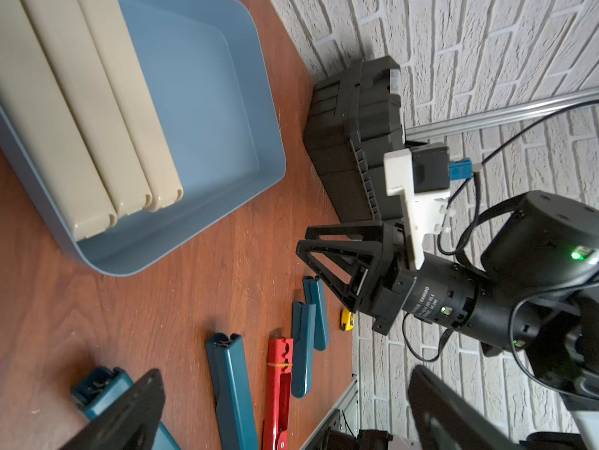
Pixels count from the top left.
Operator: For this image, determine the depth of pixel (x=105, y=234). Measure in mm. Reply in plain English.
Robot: The distance between the lens and pixel (x=105, y=234) is 183 millimeters.
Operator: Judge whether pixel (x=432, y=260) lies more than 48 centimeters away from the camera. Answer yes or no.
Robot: No.
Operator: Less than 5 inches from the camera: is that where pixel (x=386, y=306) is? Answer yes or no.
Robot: No.
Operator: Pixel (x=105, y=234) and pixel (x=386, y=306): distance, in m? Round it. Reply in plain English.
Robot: Going straight from pixel (x=105, y=234) to pixel (x=386, y=306) covers 0.23 meters.
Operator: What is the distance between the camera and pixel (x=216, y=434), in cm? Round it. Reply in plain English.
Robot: From the lens, pixel (x=216, y=434) is about 27 centimeters away.
